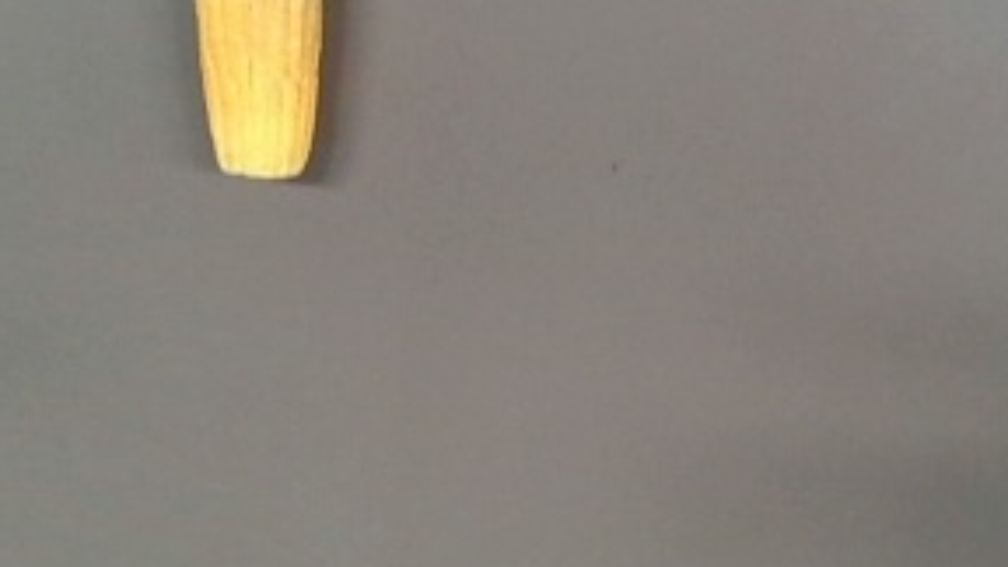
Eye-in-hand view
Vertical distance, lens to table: 568 mm
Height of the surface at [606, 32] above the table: 0 mm
